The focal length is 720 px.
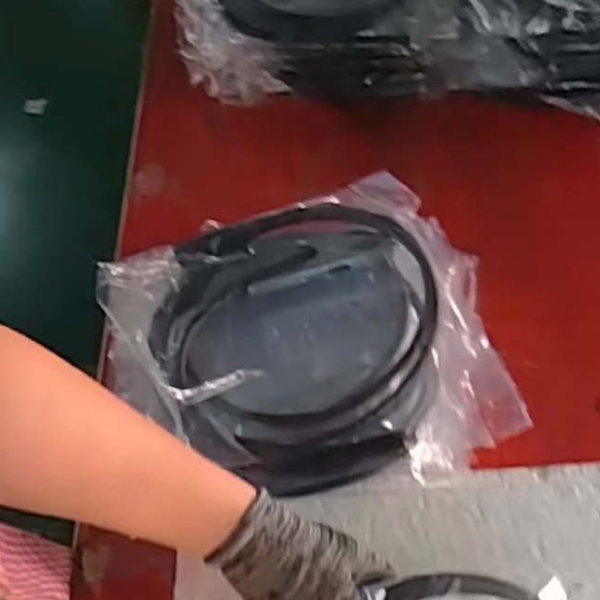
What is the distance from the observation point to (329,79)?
813 mm

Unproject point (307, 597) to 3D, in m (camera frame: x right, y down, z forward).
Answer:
(0.005, 0.175, 0.421)

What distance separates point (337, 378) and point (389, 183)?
0.591ft

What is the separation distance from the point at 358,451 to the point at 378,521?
0.063 metres

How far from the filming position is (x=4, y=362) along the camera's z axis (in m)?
0.382

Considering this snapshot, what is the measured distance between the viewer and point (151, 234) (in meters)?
0.799

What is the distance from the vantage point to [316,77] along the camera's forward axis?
31.96 inches

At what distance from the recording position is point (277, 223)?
65.6 cm

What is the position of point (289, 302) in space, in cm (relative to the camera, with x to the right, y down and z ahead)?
(-0.8, 0.2, 62.5)

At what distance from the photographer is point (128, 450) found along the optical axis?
405 millimetres

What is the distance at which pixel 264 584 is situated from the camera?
433mm

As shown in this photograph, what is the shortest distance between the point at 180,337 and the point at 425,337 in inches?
8.01

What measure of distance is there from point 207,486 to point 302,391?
0.164 meters

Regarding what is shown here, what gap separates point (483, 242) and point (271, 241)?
240mm

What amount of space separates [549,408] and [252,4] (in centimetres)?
52.8

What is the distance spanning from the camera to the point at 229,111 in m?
0.865

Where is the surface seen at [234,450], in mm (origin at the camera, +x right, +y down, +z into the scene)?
(-47, 110, 527)

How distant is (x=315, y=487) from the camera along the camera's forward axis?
537 millimetres
